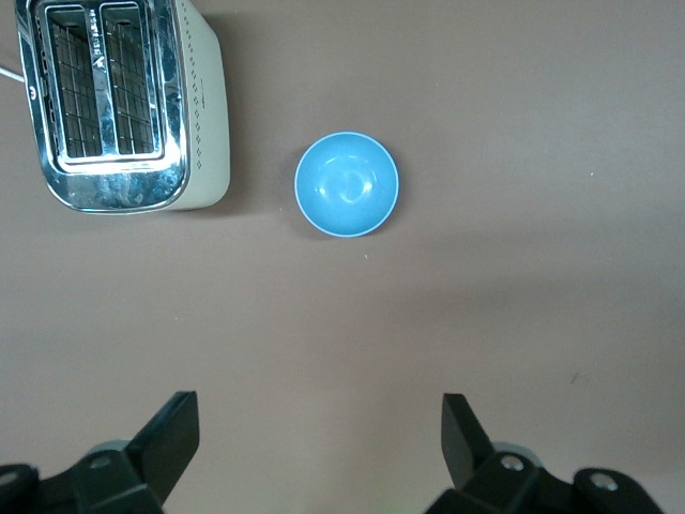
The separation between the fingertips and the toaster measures 40.8 centimetres.
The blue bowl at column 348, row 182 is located 44.0 centimetres from the end effector's fingertips.
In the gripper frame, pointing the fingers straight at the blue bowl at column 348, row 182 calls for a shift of 1.3 centimetres to the right and 13.4 centimetres up.
